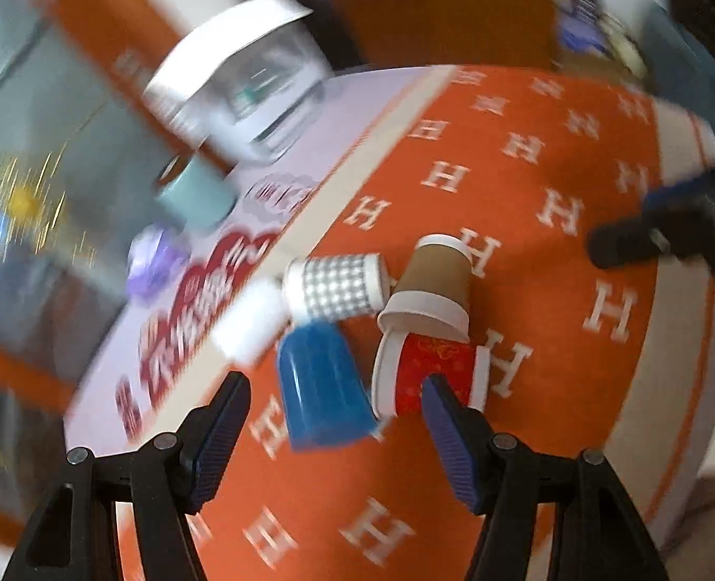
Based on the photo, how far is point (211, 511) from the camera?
27.9 centimetres

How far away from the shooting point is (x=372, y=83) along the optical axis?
0.660 m

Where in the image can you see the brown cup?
(433, 287)

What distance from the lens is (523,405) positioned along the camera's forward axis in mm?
222

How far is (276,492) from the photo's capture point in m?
0.267

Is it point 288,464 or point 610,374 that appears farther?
point 288,464

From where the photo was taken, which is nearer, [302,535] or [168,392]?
[302,535]

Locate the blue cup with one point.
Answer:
(322,387)

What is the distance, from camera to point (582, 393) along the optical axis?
20.3 centimetres

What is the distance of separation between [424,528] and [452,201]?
1.119ft

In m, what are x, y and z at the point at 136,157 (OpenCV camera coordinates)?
(-0.538, -0.336, 0.608)

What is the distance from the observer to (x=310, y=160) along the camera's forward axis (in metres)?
0.563

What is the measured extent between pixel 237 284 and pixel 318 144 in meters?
0.324

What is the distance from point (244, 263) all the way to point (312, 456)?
317mm

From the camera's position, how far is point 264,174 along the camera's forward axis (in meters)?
0.620

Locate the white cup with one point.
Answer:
(253, 327)

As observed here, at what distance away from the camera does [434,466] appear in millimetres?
229

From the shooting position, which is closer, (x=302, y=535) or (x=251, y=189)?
(x=302, y=535)

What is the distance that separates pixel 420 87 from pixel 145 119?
63.0 centimetres

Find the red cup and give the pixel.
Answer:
(425, 374)

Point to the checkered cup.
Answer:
(338, 287)

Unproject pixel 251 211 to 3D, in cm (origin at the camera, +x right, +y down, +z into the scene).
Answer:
(-19.3, -14.7, 56.0)
